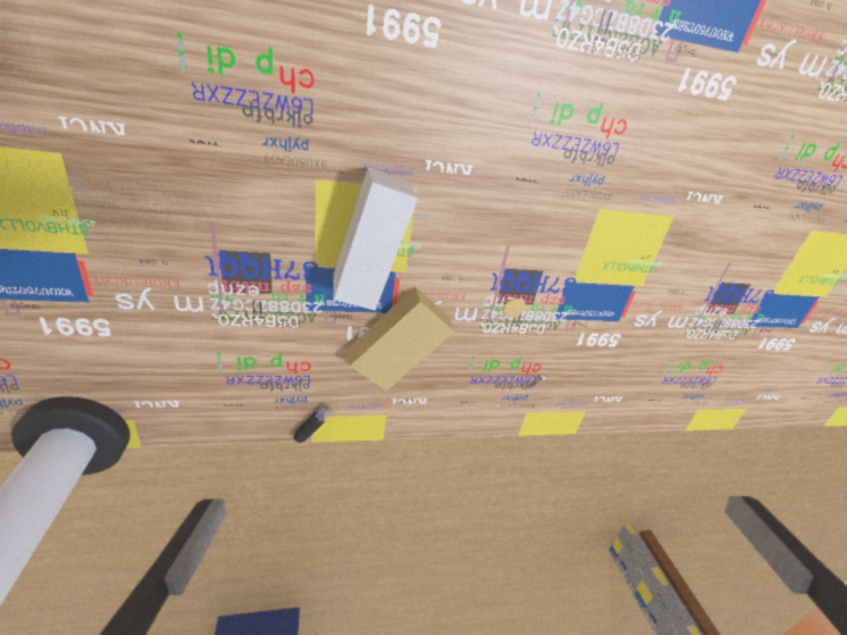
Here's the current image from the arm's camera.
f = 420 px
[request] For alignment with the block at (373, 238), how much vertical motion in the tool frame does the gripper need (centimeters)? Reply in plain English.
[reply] Moving 1.2 cm up aligns it.
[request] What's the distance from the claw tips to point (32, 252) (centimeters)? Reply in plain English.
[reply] Close to 40.1 cm.
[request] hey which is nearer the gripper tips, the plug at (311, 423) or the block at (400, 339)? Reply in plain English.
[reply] The block is the closer one.
